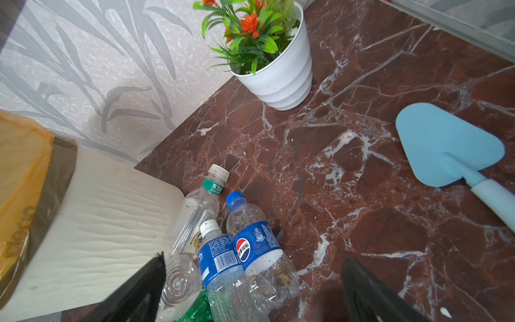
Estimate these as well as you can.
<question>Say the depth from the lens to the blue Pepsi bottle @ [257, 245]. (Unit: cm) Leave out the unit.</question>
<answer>22.8</answer>
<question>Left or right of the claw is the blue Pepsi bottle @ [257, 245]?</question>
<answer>right</answer>
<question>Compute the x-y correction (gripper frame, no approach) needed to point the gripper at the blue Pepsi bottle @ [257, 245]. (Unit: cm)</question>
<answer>1.1 to the right, 10.2 down</answer>
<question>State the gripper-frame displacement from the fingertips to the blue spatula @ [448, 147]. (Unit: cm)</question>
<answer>21.9 to the right, 1.2 up, 11.9 forward</answer>
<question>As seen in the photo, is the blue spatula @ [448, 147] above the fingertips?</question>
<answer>yes</answer>
